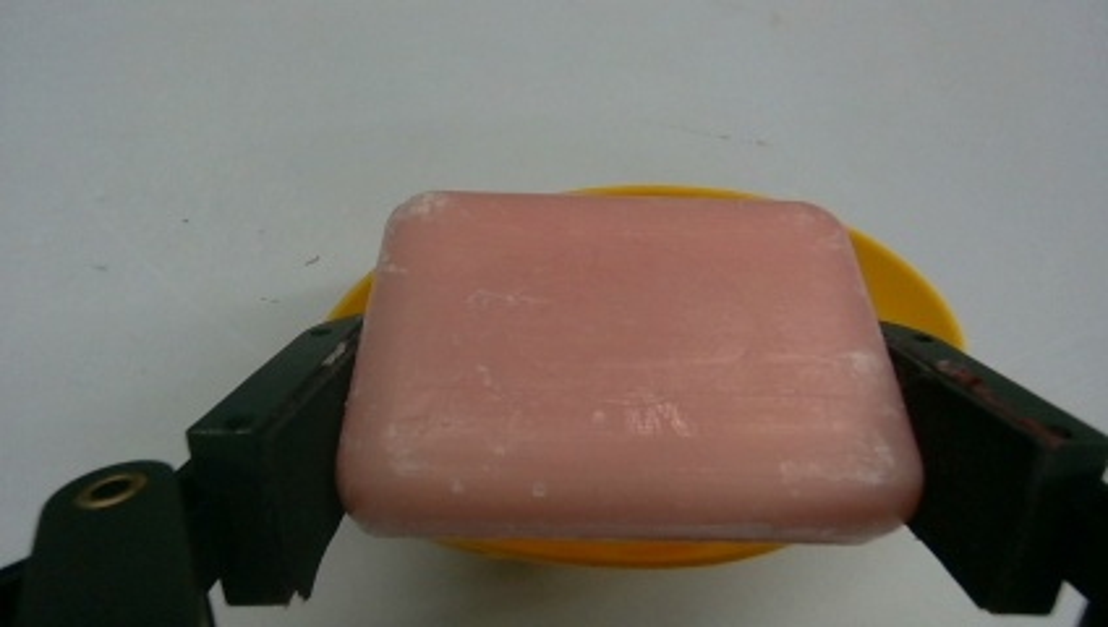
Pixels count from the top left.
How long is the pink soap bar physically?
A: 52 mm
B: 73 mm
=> B
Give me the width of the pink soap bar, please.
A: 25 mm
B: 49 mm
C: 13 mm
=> B
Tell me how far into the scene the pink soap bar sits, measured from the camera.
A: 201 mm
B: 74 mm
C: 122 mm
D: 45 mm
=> B
